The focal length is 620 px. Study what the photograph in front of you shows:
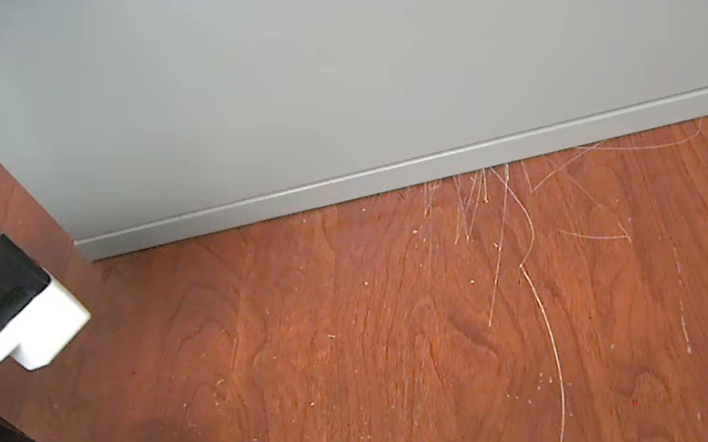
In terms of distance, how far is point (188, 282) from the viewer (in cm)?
43.7

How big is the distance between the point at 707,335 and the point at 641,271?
51 mm

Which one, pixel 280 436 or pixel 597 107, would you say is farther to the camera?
pixel 597 107

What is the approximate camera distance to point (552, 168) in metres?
0.413

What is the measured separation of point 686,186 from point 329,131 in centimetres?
22.6

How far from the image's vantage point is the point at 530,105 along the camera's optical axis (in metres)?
0.394

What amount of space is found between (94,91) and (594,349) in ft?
1.024

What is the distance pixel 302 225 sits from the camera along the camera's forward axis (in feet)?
1.445

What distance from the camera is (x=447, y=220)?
1.342 feet

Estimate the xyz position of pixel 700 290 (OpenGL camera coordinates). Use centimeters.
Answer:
(19.5, -3.7, -33.1)

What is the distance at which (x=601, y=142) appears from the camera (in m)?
0.414

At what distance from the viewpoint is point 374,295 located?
1.274 feet

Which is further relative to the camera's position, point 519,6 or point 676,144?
point 676,144

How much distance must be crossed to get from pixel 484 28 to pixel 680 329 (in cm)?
19.0

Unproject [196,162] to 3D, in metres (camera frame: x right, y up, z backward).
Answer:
(-0.099, 0.032, -0.413)

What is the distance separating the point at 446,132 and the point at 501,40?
2.67 inches

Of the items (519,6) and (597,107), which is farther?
(597,107)

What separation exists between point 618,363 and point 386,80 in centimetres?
20.1

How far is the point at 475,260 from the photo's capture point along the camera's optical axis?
38.5 cm

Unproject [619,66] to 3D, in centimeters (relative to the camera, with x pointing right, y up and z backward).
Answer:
(16.2, 8.6, -37.7)

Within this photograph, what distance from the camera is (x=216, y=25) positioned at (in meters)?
0.347
